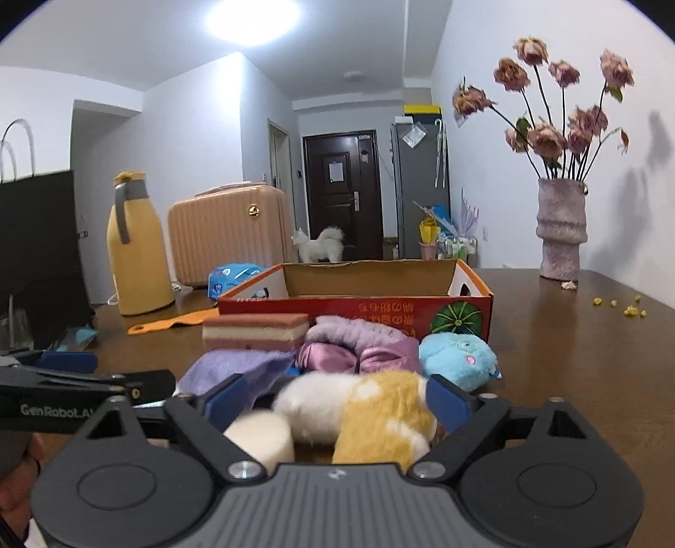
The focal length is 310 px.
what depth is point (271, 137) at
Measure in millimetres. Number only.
3398
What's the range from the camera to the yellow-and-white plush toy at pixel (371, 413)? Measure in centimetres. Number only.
17.2
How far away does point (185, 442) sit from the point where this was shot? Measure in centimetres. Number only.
6.6
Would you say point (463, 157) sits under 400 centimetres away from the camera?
Yes
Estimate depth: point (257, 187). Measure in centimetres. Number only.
65.6
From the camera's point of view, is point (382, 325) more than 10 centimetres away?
Yes
